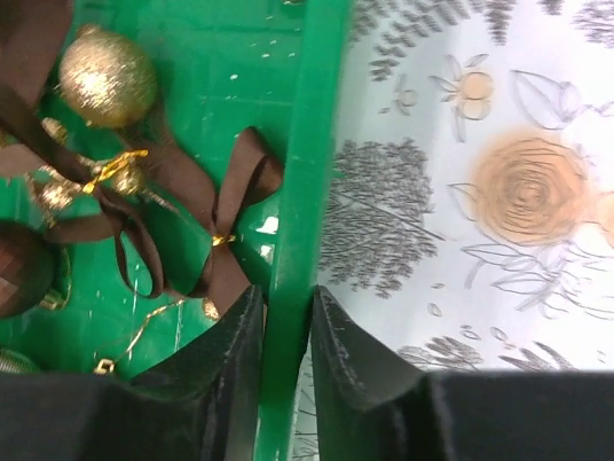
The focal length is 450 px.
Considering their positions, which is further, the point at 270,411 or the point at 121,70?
the point at 121,70

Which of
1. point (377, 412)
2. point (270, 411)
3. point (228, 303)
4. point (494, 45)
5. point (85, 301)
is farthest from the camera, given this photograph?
point (85, 301)

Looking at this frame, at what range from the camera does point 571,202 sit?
0.16m

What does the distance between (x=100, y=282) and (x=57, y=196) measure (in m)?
0.04

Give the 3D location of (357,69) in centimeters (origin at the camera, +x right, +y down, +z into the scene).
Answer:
(2.0, -6.4, 17.9)

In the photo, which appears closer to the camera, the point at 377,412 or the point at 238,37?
the point at 377,412

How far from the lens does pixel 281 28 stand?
183mm

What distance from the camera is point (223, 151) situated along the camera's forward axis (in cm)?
19.0

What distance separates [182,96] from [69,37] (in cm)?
6.4

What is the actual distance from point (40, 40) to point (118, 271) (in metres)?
0.10

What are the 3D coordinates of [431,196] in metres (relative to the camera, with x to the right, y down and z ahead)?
(0.048, -0.013, 0.175)

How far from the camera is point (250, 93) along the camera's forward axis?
0.611 ft

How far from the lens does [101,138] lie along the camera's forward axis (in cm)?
20.4

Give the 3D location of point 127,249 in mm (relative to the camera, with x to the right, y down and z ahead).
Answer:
(-83, 9, 205)

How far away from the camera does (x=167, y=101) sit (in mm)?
196

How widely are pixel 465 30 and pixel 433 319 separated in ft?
0.36

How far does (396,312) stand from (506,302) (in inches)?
1.61

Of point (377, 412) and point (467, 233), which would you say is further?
point (467, 233)

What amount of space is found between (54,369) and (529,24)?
257 millimetres

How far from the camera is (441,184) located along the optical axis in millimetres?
173

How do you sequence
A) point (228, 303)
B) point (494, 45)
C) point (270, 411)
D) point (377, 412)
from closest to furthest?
point (377, 412) → point (270, 411) → point (494, 45) → point (228, 303)

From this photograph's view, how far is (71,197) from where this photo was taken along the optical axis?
20.4cm

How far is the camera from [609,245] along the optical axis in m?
0.16
